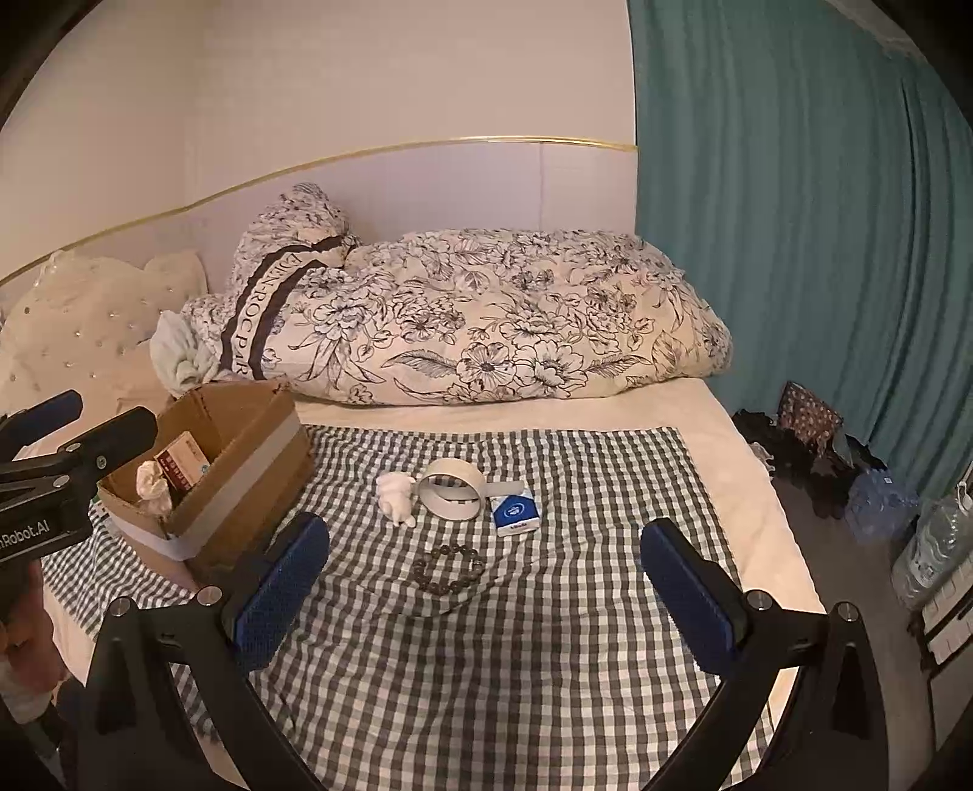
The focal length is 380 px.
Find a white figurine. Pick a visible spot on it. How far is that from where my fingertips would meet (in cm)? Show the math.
Where the fingertips would meet: pixel (488, 512), depth ≈ 12.9 cm
White figurine: pixel (393, 487), depth ≈ 45.7 cm
Ahead = object depth − fingertip depth = 45.7 − 12.9 = 32.8 cm
Right of the fingertips ≈ -11.7 cm
Down from the fingertips ≈ 6.2 cm
Distance = √(ahead² + right² + down²) = √(32.8² + (-11.7)² + 6.2²) = 35.4 cm
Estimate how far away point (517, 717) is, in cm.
24.0
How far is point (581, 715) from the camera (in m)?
0.237
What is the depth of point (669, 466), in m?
0.493
